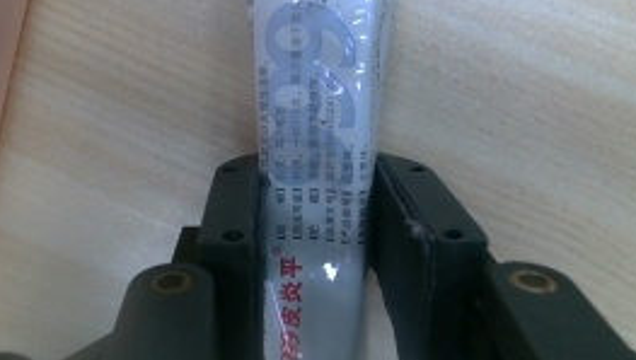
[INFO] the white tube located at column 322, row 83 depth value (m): 0.085
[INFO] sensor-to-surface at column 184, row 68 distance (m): 0.109
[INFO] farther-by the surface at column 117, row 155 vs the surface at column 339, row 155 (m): 0.025
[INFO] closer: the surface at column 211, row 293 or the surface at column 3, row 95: surface at column 211, row 293
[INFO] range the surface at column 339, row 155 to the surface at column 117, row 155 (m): 0.055
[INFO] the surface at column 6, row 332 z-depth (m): 0.129
